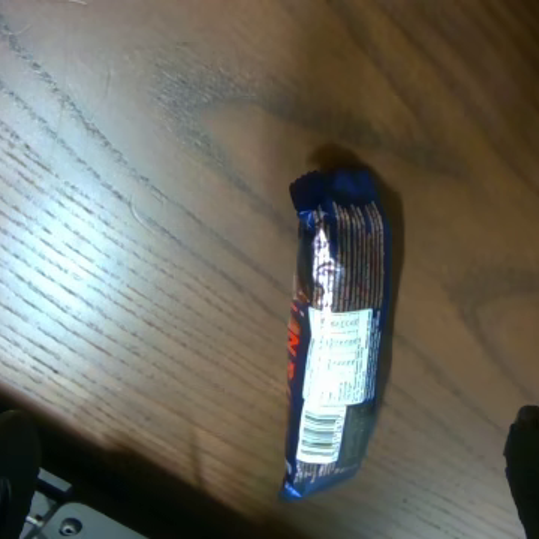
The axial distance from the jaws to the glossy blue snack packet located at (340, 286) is 8.2 centimeters.
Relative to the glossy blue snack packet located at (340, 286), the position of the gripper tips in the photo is lower.
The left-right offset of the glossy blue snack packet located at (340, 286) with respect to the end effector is 2.5 centimeters to the right.
